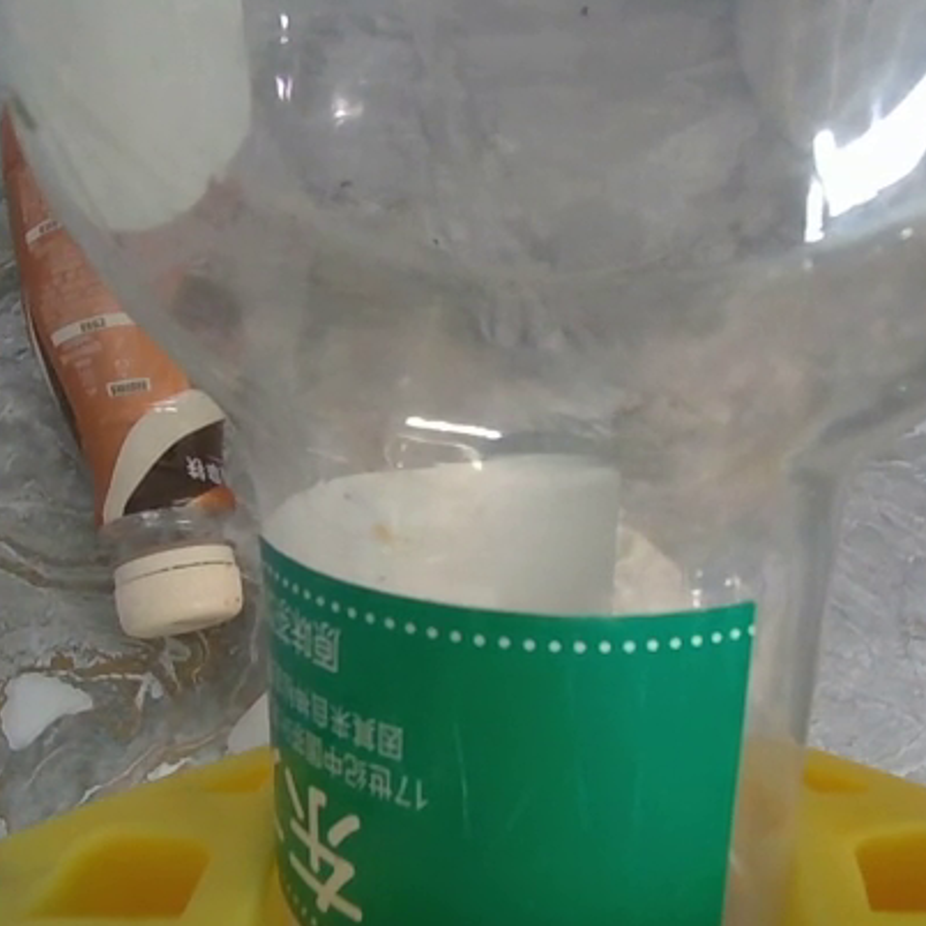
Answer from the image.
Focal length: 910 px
If the cream cap seen at (173, 590) is the target, which direction of camera turn would correct the aim, left or right? Left
Is the cream cap seen at (173, 590)'s pixel x-coordinate greater than half the image width? No
